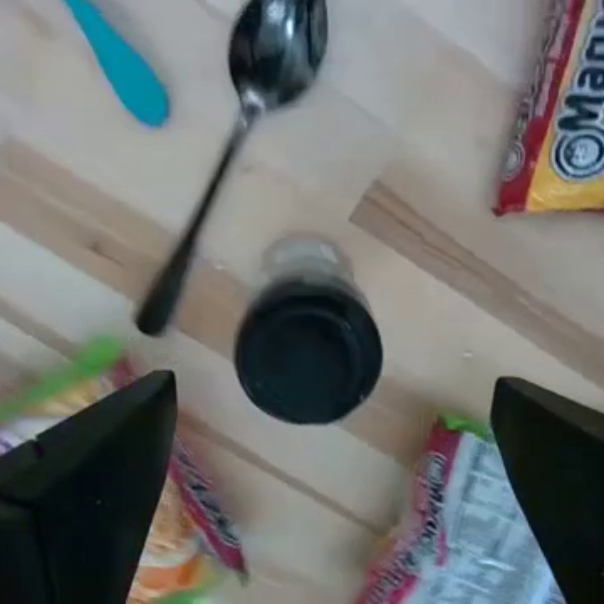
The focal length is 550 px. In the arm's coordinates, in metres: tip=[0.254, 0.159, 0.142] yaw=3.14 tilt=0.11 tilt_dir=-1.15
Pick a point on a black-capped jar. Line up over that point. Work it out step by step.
Black-capped jar: at (307, 343)
Going straight down, the gripper lands at: (332, 326)
Offset right in the picture ≈ -0.007 m
Offset up in the picture ≈ -0.005 m
Picture right, in the arm's axes = (cos(yaw), sin(yaw)) = (cos(3.14), sin(3.14)) = (-1.000, 0.002)
Picture up, in the arm's axes = (-sin(yaw), cos(yaw)) = (-0.002, -1.000)
Move = offset right * picture right + offset up * picture up = -0.007 * (-1.000, 0.002) + (-0.005) * (-0.002, -1.000) = (0.007, 0.005) m
Goal = tip + move = (0.254, 0.159) + (0.007, 0.005) = (0.261, 0.164) m
Length of the move = sqrt(0.007^2 + 0.005^2) = 0.009 m
Lined up before moving (within 0.02 m)? 0.009 < 0.02, so yes
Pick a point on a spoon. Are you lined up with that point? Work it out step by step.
Spoon: at (239, 143)
Going straight down, the gripper lands at: (332, 326)
Offset right in the picture ≈ -0.039 m
Offset up in the picture ≈ 0.053 m
Picture right, in the arm's axes = (cos(yaw), sin(yaw)) = (cos(3.14), sin(3.14)) = (-1.000, 0.002)
Picture up, in the arm's axes = (-sin(yaw), cos(yaw)) = (-0.002, -1.000)
Move = offset right * picture right + offset up * picture up = -0.039 * (-1.000, 0.002) + 0.053 * (-0.002, -1.000) = (0.039, -0.053) m
Goal = tip + move = (0.254, 0.159) + (0.039, -0.053) = (0.293, 0.106) m
Length of the move = sqrt(0.039^2 + (-0.053)^2) = 0.066 m
Lined up (within 0.02 m)? 0.066 >= 0.02, so no
